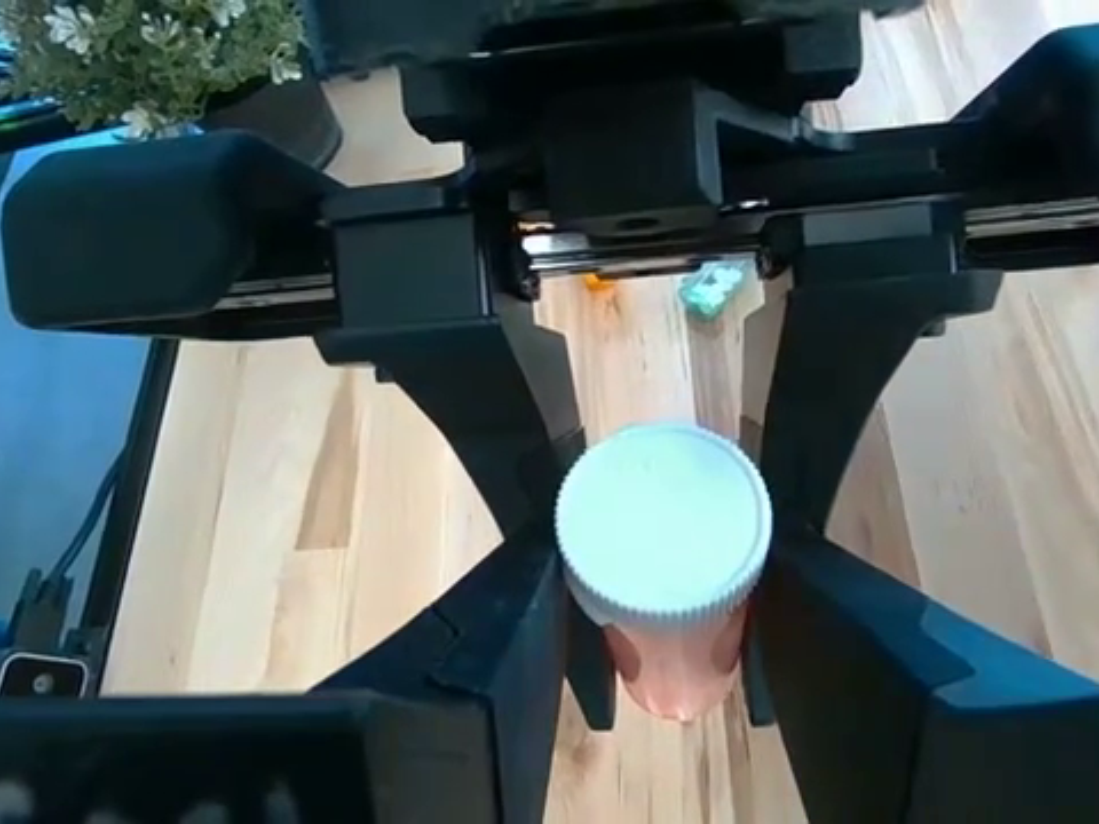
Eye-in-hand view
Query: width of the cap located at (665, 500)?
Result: 2.5 cm.
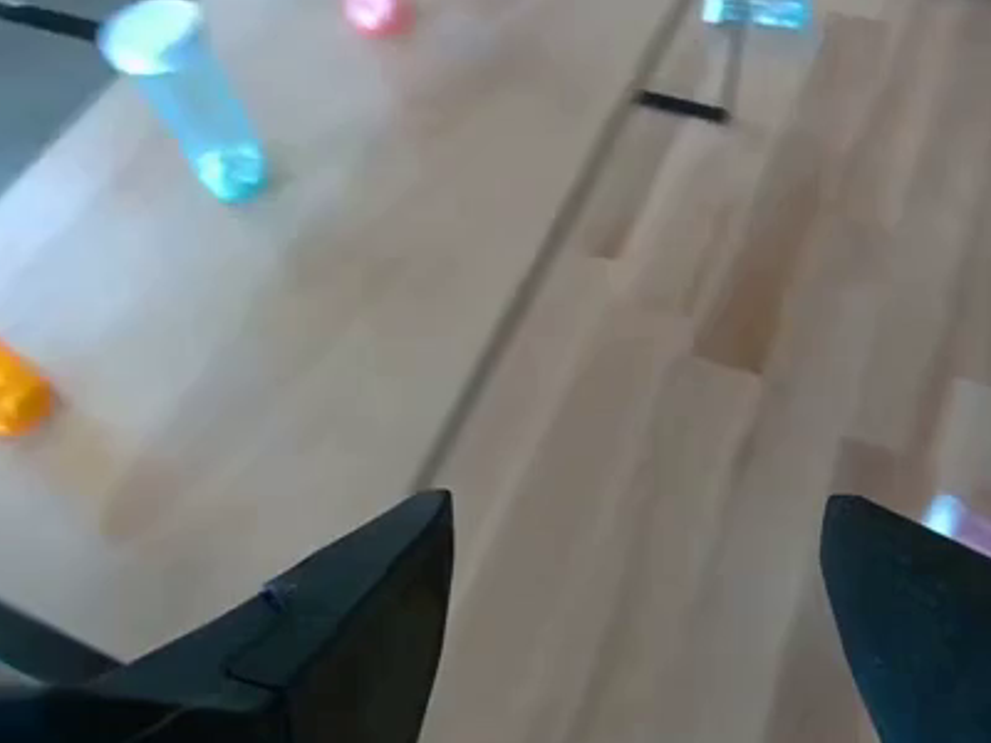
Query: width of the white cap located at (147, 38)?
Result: 3.0 cm.
